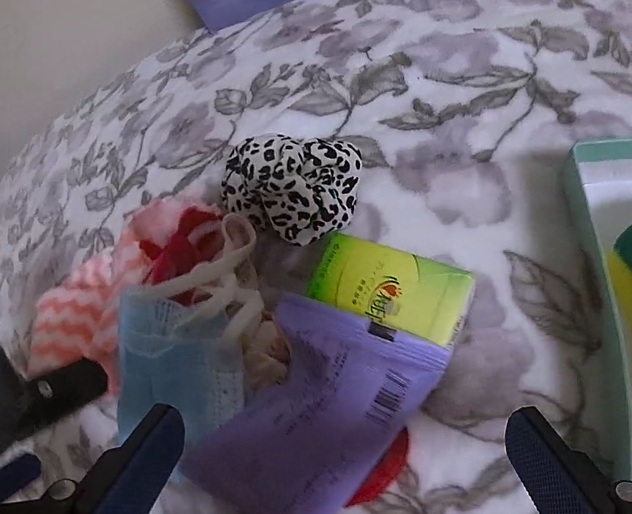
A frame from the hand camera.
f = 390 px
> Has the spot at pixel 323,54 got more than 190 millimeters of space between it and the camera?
Yes
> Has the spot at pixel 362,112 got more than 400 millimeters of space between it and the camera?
No
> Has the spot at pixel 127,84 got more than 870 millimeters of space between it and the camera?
No
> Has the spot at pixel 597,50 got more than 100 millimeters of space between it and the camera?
Yes
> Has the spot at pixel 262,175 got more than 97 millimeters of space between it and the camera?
Yes
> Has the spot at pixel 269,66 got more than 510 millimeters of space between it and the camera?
No
